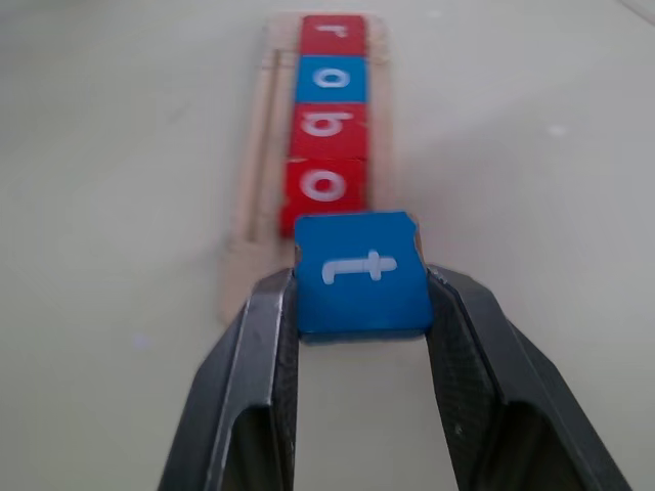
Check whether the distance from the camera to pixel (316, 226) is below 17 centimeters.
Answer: Yes
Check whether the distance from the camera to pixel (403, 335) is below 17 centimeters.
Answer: Yes
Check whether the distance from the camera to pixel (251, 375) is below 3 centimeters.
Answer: No
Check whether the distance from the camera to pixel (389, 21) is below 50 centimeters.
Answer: Yes
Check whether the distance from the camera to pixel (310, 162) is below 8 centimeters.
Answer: No
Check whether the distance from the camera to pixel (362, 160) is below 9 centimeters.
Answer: No
